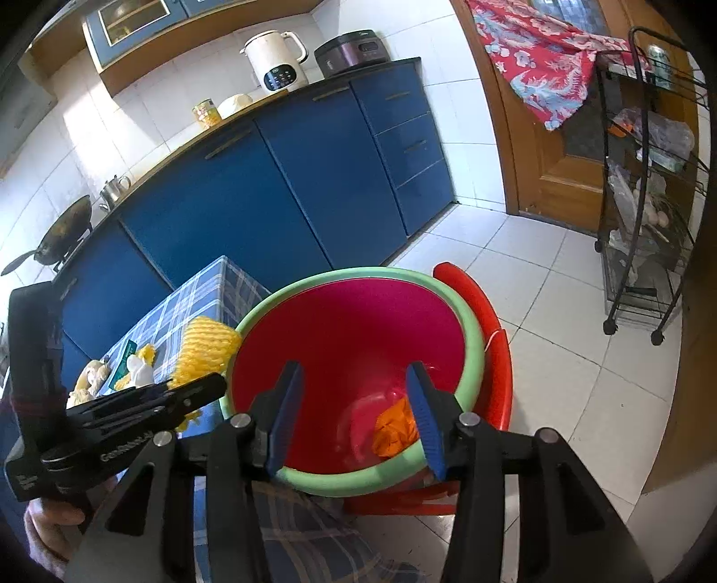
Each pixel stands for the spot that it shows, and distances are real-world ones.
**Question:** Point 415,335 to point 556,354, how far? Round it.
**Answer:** ~23 inches

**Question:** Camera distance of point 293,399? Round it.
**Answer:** ~4 inches

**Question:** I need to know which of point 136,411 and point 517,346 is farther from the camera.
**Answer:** point 517,346

